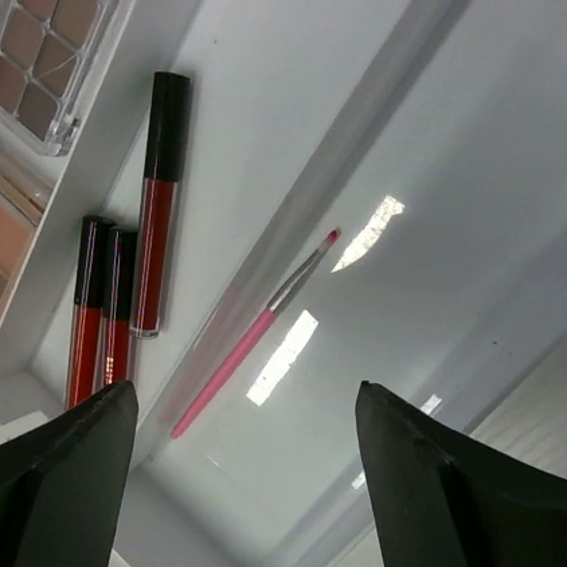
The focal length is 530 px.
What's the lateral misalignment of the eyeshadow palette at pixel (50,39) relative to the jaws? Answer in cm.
left by 7.9 cm
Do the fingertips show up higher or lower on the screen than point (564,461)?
higher
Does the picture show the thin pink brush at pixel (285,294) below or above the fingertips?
above
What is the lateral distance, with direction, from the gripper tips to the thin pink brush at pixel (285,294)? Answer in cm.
right by 1.5 cm
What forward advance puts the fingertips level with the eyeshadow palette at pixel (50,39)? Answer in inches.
5.6 in
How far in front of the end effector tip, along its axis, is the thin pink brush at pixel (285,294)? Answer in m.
0.057 m
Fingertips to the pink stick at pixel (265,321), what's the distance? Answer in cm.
6.2 cm
